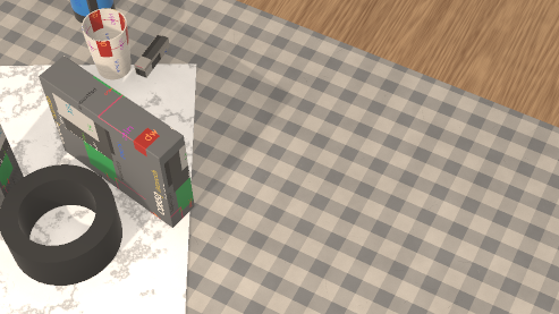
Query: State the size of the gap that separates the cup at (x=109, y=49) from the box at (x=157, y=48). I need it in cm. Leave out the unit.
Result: 0.7
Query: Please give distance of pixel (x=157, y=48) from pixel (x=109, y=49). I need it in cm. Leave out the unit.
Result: 6.9
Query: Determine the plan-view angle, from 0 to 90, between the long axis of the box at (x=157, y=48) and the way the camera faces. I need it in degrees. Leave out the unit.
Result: 27
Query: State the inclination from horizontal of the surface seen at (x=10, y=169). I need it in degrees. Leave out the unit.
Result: 90
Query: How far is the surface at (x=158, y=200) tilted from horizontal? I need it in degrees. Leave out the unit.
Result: 90
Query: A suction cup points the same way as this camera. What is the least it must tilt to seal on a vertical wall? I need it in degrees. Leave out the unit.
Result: 55
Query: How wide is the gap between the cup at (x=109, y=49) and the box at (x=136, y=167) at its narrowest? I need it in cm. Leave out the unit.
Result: 7.1
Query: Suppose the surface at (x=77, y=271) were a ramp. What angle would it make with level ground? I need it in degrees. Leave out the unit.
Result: 90
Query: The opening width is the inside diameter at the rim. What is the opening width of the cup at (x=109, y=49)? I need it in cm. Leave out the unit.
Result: 4.6
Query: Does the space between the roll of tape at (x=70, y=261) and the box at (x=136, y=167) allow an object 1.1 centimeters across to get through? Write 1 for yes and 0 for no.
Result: 1
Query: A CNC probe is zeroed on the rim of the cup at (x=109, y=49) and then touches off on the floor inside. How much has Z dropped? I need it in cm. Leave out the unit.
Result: 6.4
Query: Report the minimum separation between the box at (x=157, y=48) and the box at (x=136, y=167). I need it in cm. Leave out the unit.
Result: 9.4
